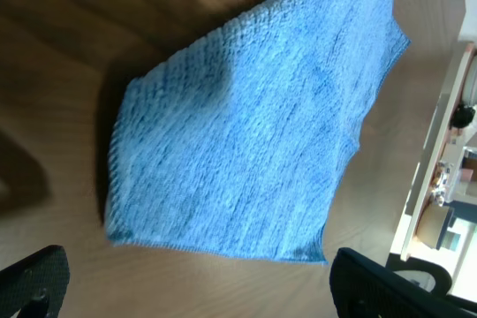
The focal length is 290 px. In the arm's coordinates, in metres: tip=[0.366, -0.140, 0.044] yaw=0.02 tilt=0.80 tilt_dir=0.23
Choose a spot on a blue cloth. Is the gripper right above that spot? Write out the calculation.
Blue cloth: at (234, 147)
Going straight down, the gripper lands at: (113, 208)
Gap right in the picture ≈ 0.082 m
Gap up in the picture ≈ 0.014 m
Picture right, in the arm's axes = (cos(yaw), sin(yaw)) = (cos(0.02), sin(0.02)) = (1.000, 0.020)
Picture up, in the arm's axes = (-sin(yaw), cos(yaw)) = (-0.020, 1.000)
Move = gap right × picture right + gap up × picture up = 0.082 × (1.000, 0.020) + 0.014 × (-0.020, 1.000) = (0.082, 0.016) m
Target = tip + move = (0.366, -0.140) + (0.082, 0.016) = (0.448, -0.124) m
Distance to move = √(0.082² + 0.016²) = 0.084 m
Lined up (within 0.02 m)? 0.084 ≥ 0.02, so no
